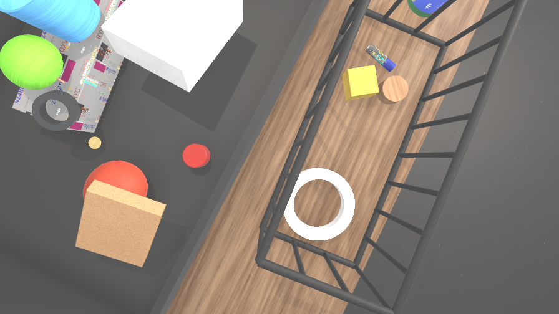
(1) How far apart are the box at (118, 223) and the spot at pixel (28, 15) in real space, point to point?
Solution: roughly 25.2 cm
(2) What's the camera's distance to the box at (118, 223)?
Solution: roughly 43.8 cm
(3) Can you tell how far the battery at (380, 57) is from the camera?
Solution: roughly 53.5 cm
